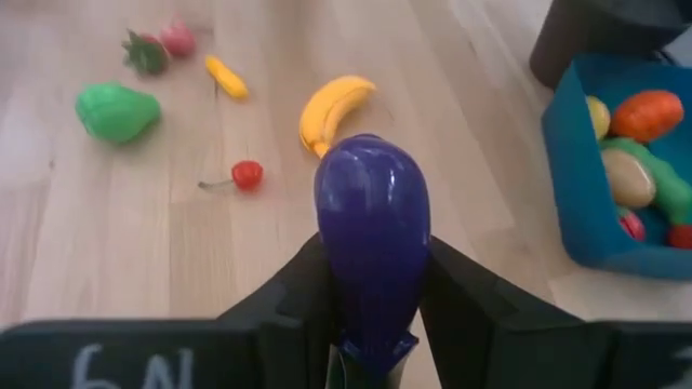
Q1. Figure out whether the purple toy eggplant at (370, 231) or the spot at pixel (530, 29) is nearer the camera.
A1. the purple toy eggplant at (370, 231)

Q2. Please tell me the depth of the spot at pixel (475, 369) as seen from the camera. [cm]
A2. 7.0 cm

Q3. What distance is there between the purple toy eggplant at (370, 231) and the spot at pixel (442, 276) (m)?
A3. 0.021 m

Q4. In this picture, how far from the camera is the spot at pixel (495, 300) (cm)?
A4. 6.4 cm

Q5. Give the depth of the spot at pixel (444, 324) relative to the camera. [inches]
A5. 3.3 in

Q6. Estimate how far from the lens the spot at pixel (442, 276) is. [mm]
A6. 83 mm

